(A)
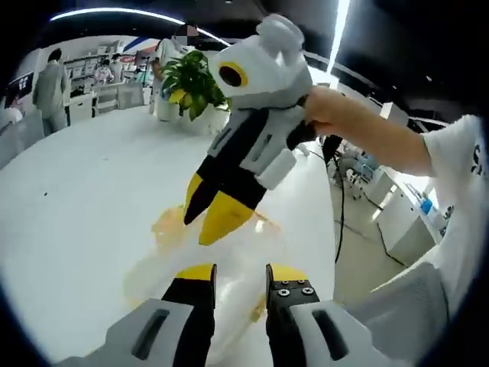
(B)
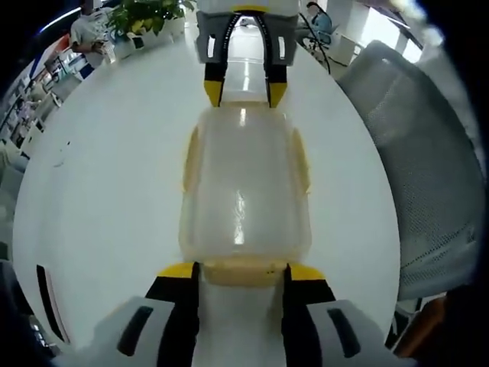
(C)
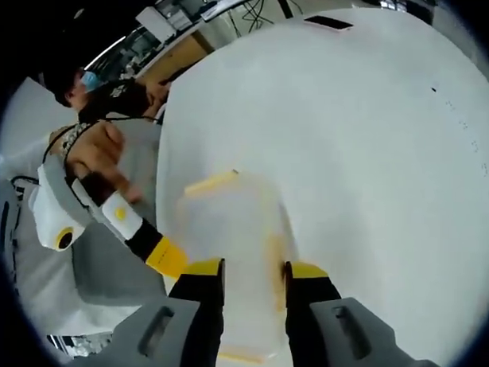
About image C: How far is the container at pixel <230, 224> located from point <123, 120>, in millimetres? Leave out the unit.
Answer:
399
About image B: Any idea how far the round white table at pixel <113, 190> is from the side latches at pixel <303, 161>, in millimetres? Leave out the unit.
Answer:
212
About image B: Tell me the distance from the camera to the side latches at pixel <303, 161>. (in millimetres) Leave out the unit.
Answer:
153
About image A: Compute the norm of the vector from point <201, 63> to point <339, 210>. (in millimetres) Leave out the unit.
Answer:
2317
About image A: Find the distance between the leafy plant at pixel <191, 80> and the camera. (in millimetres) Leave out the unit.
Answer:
438
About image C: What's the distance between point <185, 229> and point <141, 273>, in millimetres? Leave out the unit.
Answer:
135
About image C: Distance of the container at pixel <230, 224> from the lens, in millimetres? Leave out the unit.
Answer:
218
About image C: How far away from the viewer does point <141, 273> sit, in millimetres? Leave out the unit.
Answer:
239
